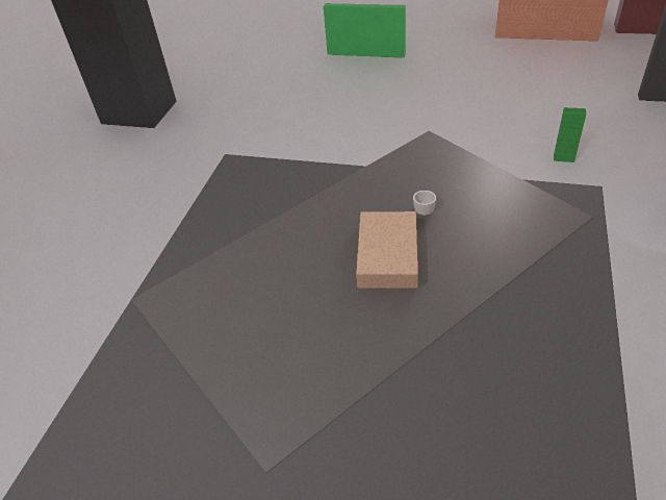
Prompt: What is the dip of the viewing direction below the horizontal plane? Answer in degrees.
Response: 44 degrees

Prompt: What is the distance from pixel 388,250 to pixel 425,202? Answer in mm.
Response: 170 millimeters

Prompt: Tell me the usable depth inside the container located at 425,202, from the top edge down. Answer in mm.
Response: 23 millimeters

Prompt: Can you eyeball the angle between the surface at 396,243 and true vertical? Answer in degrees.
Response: 90 degrees

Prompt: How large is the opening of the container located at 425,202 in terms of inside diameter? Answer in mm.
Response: 36 millimeters

